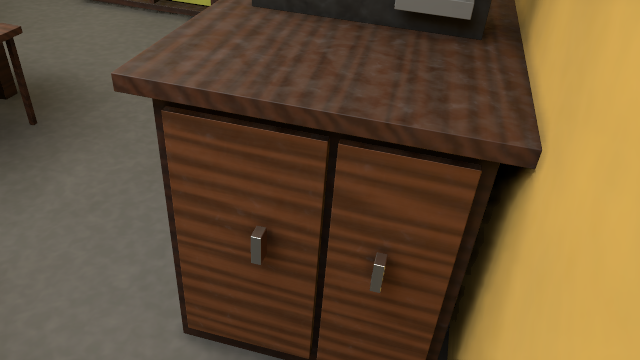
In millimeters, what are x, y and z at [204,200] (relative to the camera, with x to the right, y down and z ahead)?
(-258, 46, 1165)

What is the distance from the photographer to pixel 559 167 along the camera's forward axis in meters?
0.748

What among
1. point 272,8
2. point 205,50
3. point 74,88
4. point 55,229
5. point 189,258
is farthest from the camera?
point 74,88

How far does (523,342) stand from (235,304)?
2.577 feet

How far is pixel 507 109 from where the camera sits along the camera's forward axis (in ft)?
3.221

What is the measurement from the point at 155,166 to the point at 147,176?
7.5cm

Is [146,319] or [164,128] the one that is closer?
[164,128]

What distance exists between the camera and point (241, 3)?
1398mm

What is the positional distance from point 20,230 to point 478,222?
1563mm

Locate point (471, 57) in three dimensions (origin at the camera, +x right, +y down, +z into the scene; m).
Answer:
(0.345, -0.279, 1.186)

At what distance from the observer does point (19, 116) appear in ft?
7.982

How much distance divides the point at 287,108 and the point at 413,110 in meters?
0.230

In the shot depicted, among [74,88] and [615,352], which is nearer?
[615,352]

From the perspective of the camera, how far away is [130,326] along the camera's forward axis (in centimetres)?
151.3

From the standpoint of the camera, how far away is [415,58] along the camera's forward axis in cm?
115.9

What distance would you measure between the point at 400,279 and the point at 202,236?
471 millimetres

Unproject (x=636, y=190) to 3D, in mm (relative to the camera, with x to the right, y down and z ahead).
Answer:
(292, 10, 481)

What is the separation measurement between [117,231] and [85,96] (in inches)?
43.51

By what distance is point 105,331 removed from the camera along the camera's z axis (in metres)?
1.493

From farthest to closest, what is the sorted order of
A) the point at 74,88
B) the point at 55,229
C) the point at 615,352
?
the point at 74,88 → the point at 55,229 → the point at 615,352

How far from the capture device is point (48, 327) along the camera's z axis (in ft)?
4.894

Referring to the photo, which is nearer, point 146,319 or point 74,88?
point 146,319

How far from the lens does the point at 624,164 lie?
0.520 m
